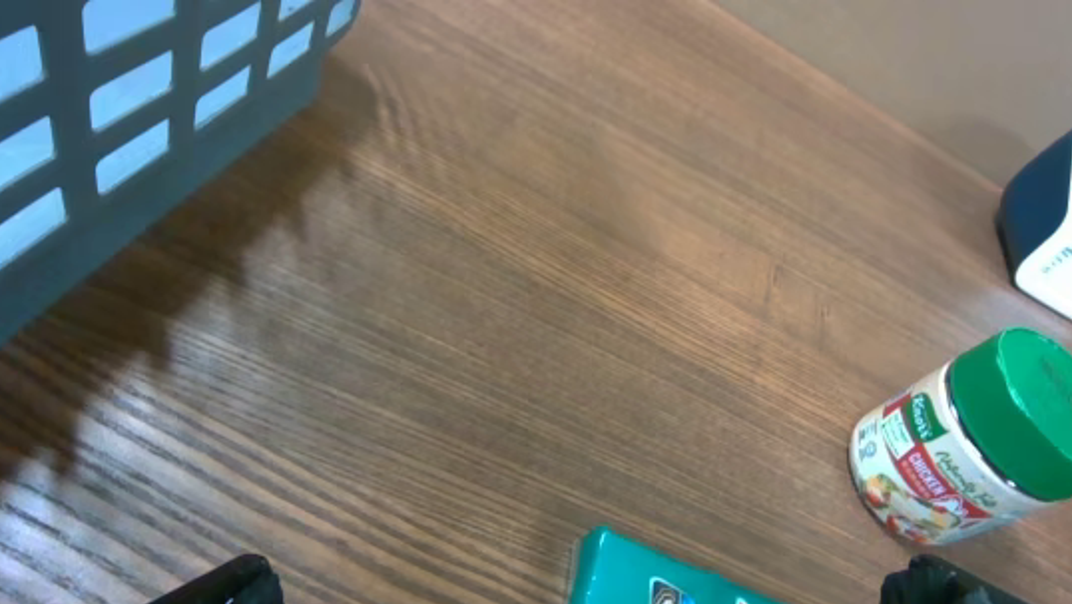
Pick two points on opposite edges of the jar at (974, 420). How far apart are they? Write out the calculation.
True size ~ 6.3 cm
Opposite edges: (950, 363), (1016, 517)
Size in the image = sqrt((1016 - 950)**2 + (517 - 363)**2) = 168 px
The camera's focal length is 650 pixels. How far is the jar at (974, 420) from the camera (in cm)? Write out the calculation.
Distance from the camera = focal length * true size / size in the image = 650 * 6.3 / 168 = 24.4 cm
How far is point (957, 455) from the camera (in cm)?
24.7
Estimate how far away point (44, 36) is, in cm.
12.4
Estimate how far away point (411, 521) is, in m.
0.202
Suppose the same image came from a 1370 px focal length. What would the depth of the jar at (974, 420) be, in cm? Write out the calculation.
Distance from the camera = focal length * true size / size in the image = 1370 * 6.3 / 168 = 51.4 cm
